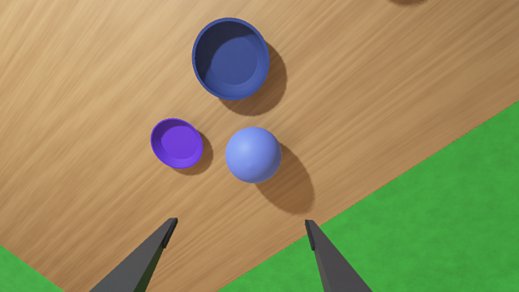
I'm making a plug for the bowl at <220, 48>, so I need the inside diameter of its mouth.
8 centimeters

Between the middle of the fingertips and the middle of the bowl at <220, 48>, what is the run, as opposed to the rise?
11 centimeters

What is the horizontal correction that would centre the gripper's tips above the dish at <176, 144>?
11 centimeters

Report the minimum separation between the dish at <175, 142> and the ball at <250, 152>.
4 centimeters

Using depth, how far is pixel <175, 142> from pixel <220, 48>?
14 centimeters

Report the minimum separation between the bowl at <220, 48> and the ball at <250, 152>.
3 centimeters

